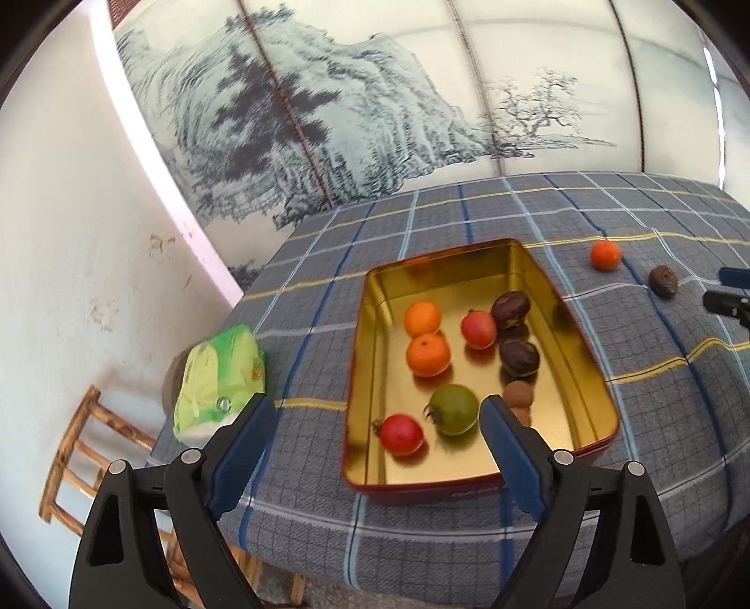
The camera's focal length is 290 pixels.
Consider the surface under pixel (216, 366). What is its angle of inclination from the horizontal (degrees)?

about 25 deg

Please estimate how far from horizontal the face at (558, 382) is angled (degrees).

about 4 deg

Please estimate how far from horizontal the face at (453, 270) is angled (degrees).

about 87 deg

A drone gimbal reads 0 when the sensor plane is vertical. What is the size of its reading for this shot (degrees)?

about 36 deg

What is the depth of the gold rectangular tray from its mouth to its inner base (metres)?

about 0.05m

